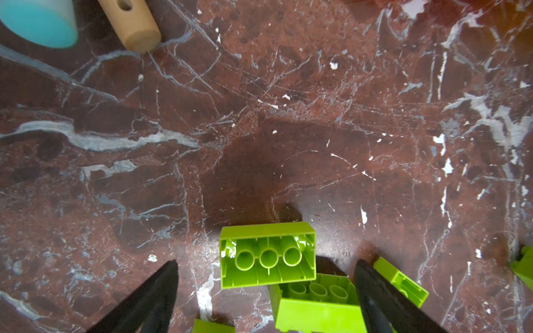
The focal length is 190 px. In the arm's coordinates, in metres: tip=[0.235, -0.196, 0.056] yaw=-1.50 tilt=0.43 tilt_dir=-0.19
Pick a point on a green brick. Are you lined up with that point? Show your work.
Green brick: pixel (267, 253)
Spot straight below the gripper: (258, 244)
Offset right in the picture ≈ 0.007 m
Offset up in the picture ≈ -0.006 m
Picture right, in the arm's axes = (cos(yaw), sin(yaw)) = (cos(-1.50), sin(-1.50)) = (0.071, -0.997)
Picture up, in the arm's axes = (-sin(yaw), cos(yaw)) = (0.997, 0.071)
Move = offset right × picture right + offset up × picture up = 0.007 × (0.071, -0.997) + (-0.006) × (0.997, 0.071) = (-0.005, -0.007) m
New position = tip + move = (0.235, -0.196) + (-0.005, -0.007) = (0.230, -0.203) m
Distance to move = √((-0.005)² + (-0.007)²) = 0.009 m
Lined up (within 0.02 m)? 0.009 < 0.02, so yes
